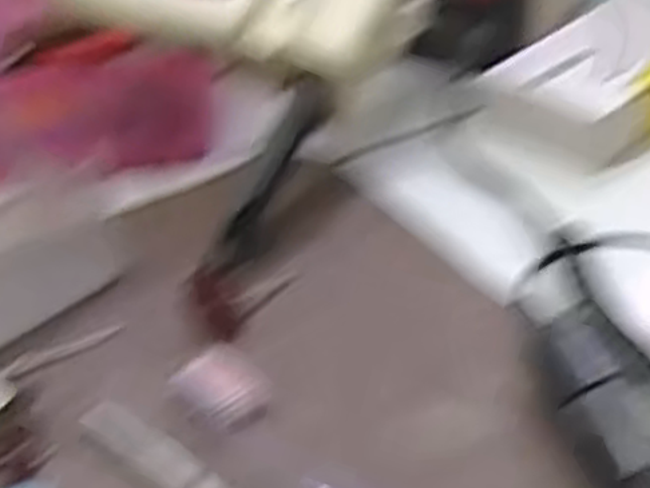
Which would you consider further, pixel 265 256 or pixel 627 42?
pixel 627 42

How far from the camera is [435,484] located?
336 millimetres

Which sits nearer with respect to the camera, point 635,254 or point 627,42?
point 635,254

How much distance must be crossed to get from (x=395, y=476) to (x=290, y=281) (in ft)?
0.397

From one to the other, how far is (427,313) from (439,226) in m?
0.060

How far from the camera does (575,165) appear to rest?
48.4 centimetres

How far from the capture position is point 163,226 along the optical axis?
0.472 metres

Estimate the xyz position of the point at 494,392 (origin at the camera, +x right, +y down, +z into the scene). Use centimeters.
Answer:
(6.5, 5.7, 37.1)

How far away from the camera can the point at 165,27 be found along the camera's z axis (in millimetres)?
459

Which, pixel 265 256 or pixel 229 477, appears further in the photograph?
pixel 265 256

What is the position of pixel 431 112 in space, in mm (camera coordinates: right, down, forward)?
(56, -68, 520)

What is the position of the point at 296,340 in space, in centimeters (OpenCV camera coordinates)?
(-1.1, 4.0, 40.6)

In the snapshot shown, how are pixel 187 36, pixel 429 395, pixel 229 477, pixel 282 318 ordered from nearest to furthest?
pixel 229 477
pixel 429 395
pixel 282 318
pixel 187 36

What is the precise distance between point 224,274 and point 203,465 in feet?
0.335

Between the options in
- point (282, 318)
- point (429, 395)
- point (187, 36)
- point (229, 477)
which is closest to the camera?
point (229, 477)

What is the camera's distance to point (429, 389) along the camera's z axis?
1.243ft

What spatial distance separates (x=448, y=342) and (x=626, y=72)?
19.2cm

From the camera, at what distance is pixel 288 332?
1.345ft

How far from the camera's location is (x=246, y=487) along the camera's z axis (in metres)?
0.338

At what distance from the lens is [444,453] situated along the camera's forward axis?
349mm

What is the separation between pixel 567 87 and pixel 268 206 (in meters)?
0.161

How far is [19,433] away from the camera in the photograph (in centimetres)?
37.4

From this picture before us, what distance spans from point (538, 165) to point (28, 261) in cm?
24.1
